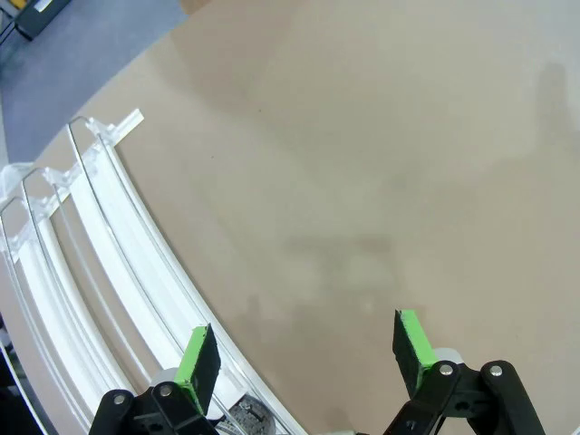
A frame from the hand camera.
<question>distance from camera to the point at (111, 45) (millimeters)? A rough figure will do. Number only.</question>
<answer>1294</answer>
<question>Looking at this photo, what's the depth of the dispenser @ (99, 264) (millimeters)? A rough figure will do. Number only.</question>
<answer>272</answer>
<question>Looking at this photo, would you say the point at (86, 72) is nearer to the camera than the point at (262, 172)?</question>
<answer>no</answer>
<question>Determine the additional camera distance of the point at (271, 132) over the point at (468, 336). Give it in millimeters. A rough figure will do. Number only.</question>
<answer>46</answer>
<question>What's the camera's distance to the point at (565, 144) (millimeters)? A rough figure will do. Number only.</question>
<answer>223</answer>
